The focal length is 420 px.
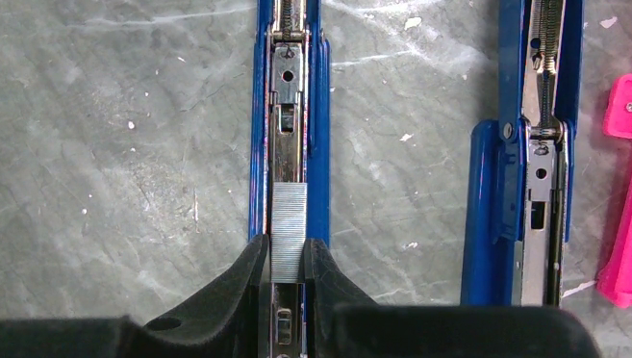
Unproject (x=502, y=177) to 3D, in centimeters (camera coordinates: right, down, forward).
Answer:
(7.3, 0.0, 16.5)

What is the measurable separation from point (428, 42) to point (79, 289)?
7.50 inches

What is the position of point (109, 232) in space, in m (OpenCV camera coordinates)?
(-0.093, 0.024, 0.185)

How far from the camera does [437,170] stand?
0.599 feet

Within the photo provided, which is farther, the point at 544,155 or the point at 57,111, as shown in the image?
the point at 57,111

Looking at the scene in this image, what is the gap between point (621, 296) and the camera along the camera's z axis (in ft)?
0.549

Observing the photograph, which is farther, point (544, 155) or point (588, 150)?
point (588, 150)

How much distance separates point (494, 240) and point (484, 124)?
48 millimetres

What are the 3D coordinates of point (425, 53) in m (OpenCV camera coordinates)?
(0.047, -0.054, 0.181)

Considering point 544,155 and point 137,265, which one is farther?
point 137,265

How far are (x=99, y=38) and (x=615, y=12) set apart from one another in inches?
8.74

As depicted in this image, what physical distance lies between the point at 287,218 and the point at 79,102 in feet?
0.373

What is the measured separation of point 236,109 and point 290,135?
42mm

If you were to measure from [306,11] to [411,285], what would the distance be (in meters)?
0.127

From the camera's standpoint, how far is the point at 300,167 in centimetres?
15.1

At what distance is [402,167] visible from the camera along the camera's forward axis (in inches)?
7.19

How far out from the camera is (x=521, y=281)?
0.157m

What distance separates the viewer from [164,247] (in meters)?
0.185

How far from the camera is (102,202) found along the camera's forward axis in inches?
7.27

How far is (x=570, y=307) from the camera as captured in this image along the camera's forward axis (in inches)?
7.21

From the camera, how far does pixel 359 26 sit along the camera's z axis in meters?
0.181
